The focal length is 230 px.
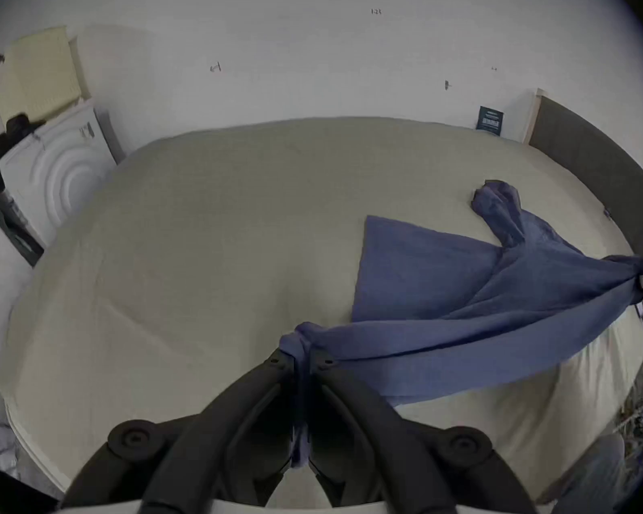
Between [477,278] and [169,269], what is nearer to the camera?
[477,278]

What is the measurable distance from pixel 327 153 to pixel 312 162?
0.204 feet

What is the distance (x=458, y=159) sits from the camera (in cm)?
53.7

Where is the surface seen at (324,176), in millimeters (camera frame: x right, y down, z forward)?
(8, -164, 447)

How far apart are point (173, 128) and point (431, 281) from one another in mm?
1148

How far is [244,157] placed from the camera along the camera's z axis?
53.5 centimetres

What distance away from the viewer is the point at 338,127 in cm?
69.5

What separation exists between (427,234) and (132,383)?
445mm

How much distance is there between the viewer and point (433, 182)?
17.17 inches

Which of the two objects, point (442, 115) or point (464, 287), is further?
point (442, 115)

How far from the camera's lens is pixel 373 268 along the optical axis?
284mm

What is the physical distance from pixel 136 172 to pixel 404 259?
821 mm

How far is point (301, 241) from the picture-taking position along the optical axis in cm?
32.3

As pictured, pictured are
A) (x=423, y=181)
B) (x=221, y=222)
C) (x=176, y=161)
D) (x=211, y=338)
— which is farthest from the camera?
(x=176, y=161)

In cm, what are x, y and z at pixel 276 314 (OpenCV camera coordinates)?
(-5.0, 6.5, 24.9)

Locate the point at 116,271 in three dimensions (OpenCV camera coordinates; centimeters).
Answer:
(-34.9, 2.7, 28.5)

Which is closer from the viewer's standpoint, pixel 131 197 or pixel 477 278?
pixel 477 278

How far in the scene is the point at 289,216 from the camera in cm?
36.1

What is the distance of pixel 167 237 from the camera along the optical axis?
337 millimetres

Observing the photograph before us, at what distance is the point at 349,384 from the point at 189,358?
0.710 ft

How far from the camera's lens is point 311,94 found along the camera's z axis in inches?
30.44

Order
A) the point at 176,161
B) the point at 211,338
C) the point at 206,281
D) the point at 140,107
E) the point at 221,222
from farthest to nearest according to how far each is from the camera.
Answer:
the point at 140,107 > the point at 176,161 > the point at 221,222 > the point at 206,281 > the point at 211,338

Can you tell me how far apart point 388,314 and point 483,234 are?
243 millimetres
